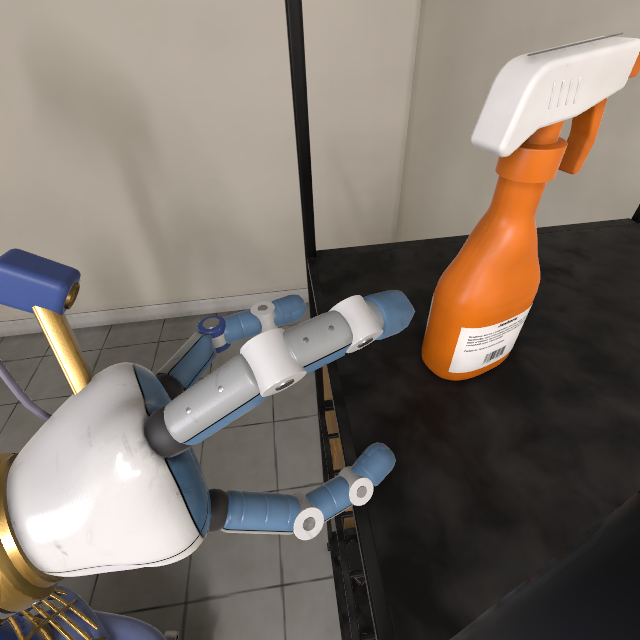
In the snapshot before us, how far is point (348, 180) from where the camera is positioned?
5.746 feet

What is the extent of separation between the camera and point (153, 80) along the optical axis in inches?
55.06

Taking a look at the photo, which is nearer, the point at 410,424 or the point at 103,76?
the point at 410,424

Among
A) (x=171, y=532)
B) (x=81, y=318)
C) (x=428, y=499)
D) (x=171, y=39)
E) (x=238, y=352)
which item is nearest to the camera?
(x=171, y=532)

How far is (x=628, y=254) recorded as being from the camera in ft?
1.431

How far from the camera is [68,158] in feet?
5.050

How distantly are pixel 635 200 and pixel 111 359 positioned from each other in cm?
211.9

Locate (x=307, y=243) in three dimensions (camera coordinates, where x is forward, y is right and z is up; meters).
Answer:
(0.447, -0.015, 0.093)

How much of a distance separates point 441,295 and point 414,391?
85 millimetres

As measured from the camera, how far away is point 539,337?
34.3 cm

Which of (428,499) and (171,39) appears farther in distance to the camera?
(171,39)

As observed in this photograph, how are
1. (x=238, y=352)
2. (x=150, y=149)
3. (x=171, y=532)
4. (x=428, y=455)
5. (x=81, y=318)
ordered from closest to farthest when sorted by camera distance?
(x=171, y=532) → (x=428, y=455) → (x=150, y=149) → (x=238, y=352) → (x=81, y=318)

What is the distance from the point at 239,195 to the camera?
5.688 ft

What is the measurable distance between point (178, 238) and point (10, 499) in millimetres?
1870

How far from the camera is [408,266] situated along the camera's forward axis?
0.437 meters

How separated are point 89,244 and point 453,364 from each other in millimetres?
1993

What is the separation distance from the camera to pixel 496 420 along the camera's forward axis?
0.281 meters

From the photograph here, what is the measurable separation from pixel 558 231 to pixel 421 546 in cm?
44.1

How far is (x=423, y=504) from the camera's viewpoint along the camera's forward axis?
0.238 m

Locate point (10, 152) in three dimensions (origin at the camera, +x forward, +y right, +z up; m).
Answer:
(1.498, -1.261, 0.682)

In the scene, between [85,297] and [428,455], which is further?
[85,297]

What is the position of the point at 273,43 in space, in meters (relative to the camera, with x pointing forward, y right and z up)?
(1.369, -0.173, 1.030)

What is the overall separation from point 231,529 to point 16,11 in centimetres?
182.3
